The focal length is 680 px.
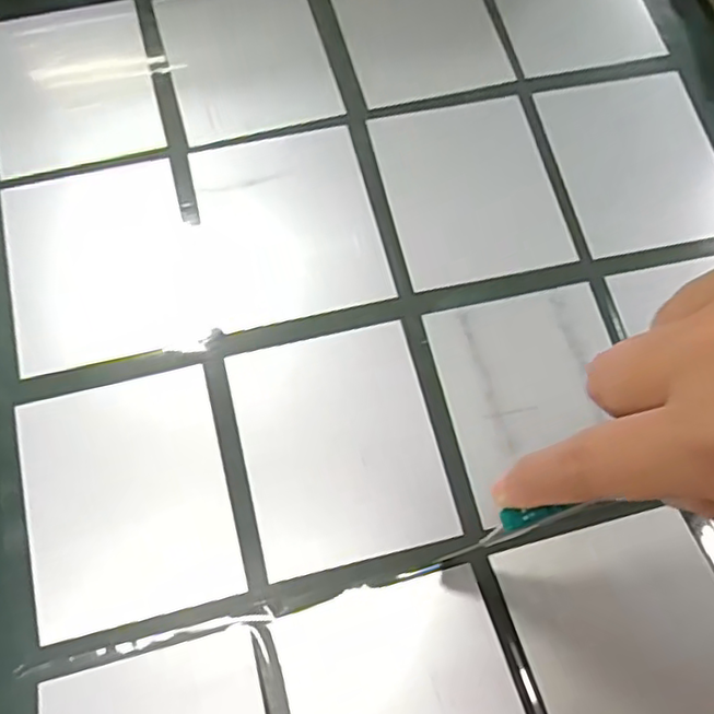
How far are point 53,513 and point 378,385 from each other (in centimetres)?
14.5

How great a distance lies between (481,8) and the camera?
15.22 inches

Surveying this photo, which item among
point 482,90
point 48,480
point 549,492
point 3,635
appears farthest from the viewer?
point 482,90

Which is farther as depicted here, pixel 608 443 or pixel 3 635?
pixel 3 635

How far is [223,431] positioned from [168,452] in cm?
4.1

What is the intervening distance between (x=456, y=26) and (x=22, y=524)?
0.327 meters

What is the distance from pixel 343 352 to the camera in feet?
1.010

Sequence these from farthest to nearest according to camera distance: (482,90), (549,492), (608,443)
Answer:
(482,90), (549,492), (608,443)

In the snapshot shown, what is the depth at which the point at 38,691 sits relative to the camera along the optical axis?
245 mm

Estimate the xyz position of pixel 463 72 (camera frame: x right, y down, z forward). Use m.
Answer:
(0.056, -0.147, 0.372)

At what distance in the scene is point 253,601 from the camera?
0.261 metres

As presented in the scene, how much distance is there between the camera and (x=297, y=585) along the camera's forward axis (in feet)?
0.872

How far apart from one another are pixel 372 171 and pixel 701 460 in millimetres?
240

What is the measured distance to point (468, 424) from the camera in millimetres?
290

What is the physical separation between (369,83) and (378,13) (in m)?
0.050

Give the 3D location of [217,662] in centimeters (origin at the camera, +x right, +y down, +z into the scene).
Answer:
(-6.2, 13.6, 29.5)

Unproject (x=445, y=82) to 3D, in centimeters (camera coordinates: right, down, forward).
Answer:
(4.6, -14.1, 36.9)

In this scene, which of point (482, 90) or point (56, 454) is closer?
point (56, 454)

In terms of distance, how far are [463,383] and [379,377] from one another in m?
0.036

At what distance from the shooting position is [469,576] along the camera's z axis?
261mm

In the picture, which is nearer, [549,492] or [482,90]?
[549,492]

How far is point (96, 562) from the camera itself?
0.918ft

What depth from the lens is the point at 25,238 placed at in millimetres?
329
